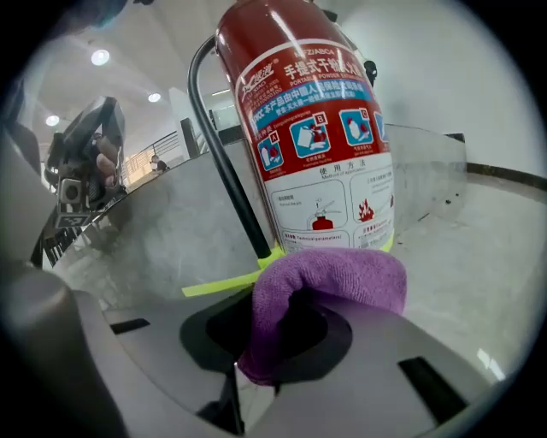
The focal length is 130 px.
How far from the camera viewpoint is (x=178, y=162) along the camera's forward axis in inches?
184.44

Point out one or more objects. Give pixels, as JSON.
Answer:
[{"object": "purple cloth", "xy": [328, 286]}, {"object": "fire extinguisher", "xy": [308, 137]}]

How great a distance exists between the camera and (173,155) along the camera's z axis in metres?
4.546

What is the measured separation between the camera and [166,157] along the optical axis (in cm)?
448.1
